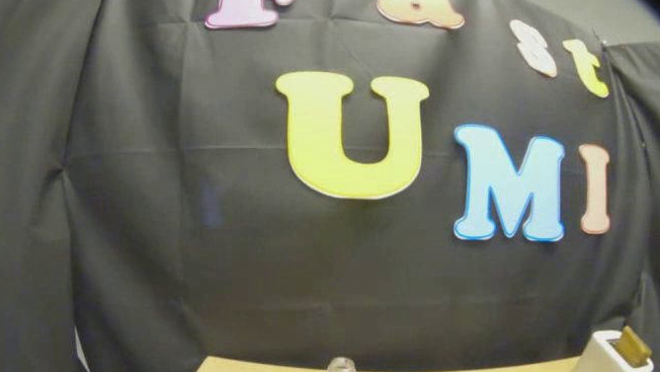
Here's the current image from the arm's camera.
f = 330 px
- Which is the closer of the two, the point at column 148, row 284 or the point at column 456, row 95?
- the point at column 148, row 284
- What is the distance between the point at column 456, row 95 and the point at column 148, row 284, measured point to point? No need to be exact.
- 93 centimetres
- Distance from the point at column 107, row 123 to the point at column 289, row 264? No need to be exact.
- 60 centimetres
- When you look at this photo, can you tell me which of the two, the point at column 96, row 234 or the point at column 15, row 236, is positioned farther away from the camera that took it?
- the point at column 96, row 234
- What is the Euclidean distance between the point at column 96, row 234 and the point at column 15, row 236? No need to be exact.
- 22 centimetres
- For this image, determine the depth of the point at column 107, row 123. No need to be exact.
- 66 centimetres
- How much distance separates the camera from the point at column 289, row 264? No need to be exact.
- 68 centimetres
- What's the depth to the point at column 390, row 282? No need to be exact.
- 71 centimetres
